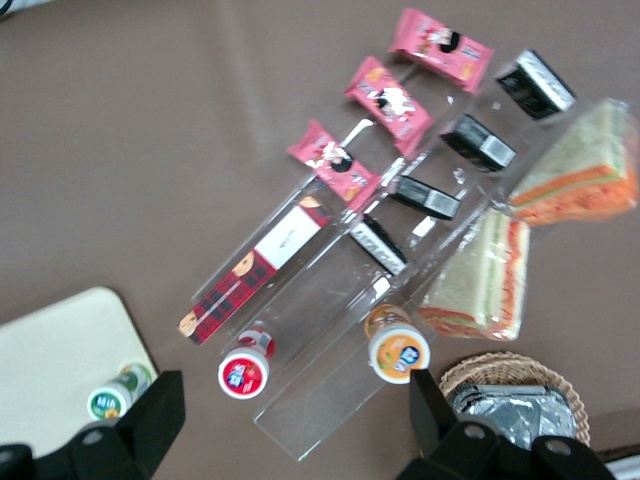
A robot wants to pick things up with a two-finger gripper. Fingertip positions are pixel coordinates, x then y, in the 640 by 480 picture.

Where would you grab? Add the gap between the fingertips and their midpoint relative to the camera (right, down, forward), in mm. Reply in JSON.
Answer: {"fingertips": [[371, 137], [416, 92]], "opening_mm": 84, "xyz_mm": [94, -170, 520]}

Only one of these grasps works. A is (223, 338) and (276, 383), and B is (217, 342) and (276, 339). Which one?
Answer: A

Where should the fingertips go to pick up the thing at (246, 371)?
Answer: [[218, 349], [277, 377]]

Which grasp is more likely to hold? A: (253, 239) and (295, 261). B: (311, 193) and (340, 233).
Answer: A

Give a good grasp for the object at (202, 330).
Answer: [[240, 251], [273, 284]]

